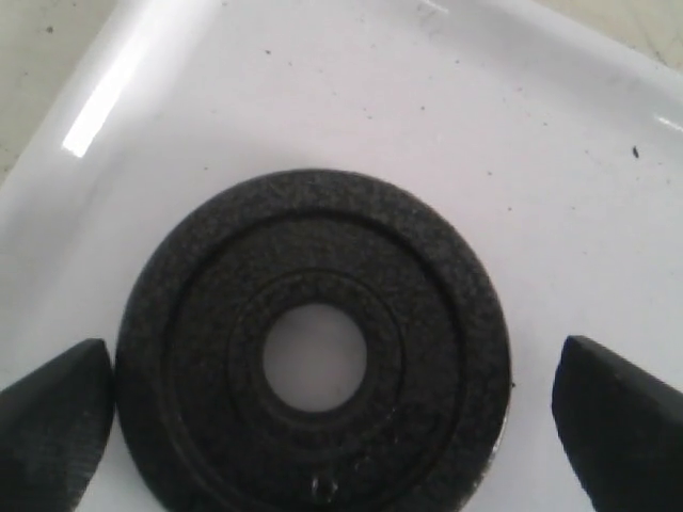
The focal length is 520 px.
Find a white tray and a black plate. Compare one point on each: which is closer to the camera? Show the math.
White tray: at (321, 96), depth ~ 14.9 cm
Black plate: at (321, 428), depth ~ 11.4 cm
Compare the depths: 11.4 < 14.9
Answer: black plate
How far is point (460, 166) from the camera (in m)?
0.146
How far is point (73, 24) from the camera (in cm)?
15.0
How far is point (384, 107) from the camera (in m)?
0.149
